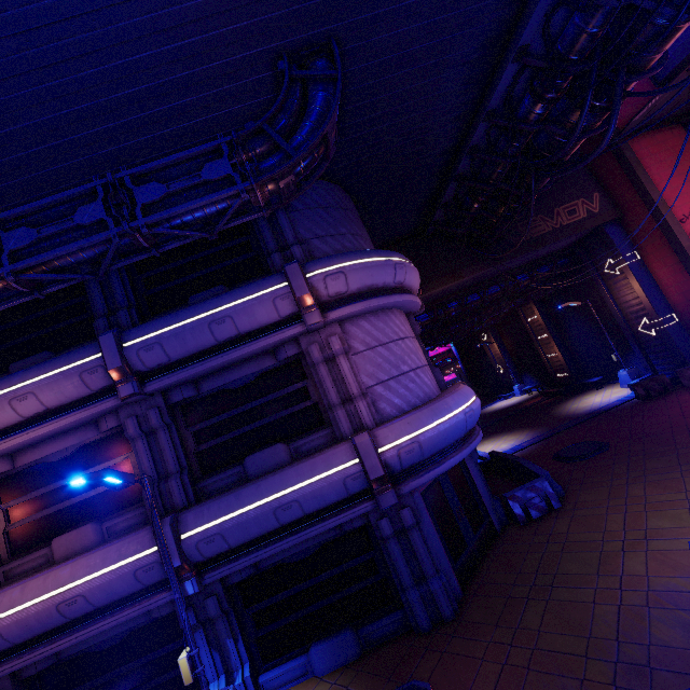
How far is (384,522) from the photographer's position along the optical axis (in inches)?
332

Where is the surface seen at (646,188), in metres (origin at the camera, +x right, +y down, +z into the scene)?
(15.01, -7.81, 17.19)

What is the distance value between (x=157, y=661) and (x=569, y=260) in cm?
2698

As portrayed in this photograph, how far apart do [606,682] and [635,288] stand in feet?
65.2

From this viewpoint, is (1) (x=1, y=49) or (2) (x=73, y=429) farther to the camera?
(2) (x=73, y=429)

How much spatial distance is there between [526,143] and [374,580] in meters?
15.1

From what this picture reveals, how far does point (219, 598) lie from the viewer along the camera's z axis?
26.8ft

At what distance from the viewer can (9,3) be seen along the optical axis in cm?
504

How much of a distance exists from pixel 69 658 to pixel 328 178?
1478 cm

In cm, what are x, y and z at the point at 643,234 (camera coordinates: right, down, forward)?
(1589, -589, 1839)

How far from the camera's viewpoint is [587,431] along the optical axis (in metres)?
16.5

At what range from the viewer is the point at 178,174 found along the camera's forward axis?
692cm

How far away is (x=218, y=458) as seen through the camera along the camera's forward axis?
9227mm

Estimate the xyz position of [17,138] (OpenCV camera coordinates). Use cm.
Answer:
(-641, -404, 675)

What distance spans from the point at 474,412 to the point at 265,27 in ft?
33.0

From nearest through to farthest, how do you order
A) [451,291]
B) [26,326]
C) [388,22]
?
[388,22] → [26,326] → [451,291]

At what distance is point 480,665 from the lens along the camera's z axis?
6566mm

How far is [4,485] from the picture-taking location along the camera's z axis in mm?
9023

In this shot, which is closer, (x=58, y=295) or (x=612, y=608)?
(x=612, y=608)

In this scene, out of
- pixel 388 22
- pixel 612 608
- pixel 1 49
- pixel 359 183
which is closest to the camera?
pixel 1 49

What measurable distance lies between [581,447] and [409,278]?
10.9 metres

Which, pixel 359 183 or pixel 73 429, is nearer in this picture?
pixel 73 429

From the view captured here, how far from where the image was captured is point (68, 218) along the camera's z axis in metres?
6.51
